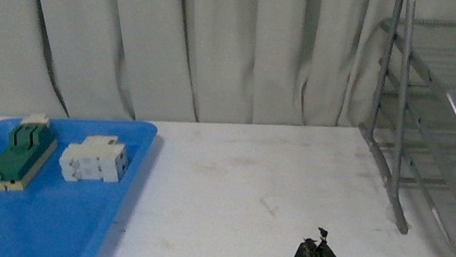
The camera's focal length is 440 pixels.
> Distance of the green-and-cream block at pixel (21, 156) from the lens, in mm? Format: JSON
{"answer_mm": 563}
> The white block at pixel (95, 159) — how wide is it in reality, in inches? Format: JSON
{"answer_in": 3}
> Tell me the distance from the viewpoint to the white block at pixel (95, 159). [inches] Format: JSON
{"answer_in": 22}
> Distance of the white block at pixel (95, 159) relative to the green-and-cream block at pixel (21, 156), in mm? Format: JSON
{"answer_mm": 102}
